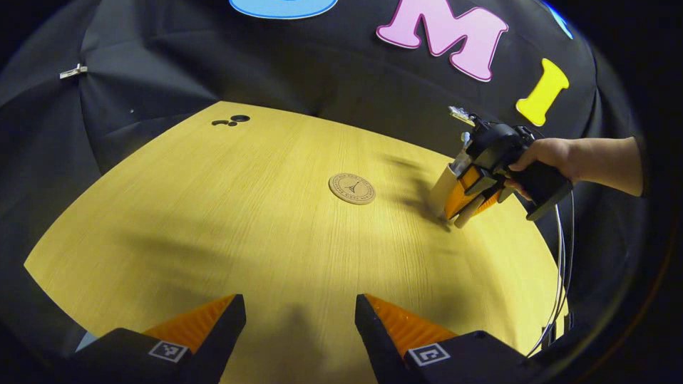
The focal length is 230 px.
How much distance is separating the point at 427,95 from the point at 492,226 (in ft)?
1.449

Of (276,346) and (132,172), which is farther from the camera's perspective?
(132,172)

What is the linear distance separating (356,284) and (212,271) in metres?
0.180

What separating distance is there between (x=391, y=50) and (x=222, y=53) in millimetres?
468

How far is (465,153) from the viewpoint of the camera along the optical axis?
38.1 centimetres

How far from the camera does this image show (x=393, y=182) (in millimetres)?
509

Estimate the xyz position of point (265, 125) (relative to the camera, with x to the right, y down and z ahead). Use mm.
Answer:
(-200, -209, 569)

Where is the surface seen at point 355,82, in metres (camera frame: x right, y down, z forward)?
(0.050, -0.351, 0.583)

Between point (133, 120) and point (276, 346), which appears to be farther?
point (133, 120)

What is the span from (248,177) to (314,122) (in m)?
0.363

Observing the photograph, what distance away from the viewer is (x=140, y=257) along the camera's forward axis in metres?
0.187

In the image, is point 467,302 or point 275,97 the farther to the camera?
point 275,97

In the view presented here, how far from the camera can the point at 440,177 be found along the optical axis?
0.448 meters

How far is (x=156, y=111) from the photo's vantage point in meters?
0.504

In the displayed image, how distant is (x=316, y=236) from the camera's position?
319 mm

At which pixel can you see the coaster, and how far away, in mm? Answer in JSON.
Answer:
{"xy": [351, 188], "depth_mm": 437}

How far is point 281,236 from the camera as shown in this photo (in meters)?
0.299

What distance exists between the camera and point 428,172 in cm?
61.2
